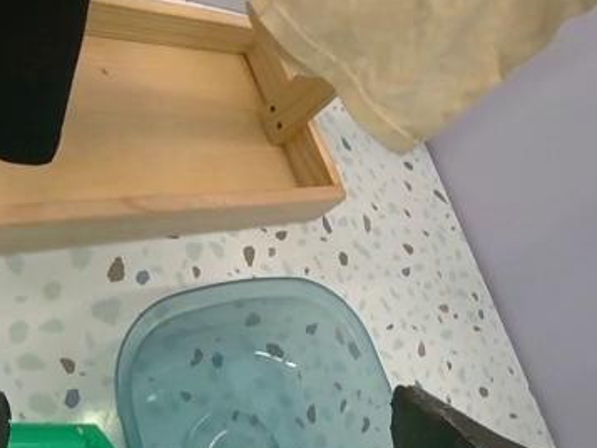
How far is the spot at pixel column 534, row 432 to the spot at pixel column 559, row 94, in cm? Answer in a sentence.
The distance is about 44.1 centimeters.
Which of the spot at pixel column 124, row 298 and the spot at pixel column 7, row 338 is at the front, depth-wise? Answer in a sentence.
That would be the spot at pixel column 7, row 338.
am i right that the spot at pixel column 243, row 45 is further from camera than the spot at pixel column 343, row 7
yes
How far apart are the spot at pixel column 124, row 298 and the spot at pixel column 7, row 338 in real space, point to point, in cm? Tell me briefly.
Just about 11.0 centimeters.
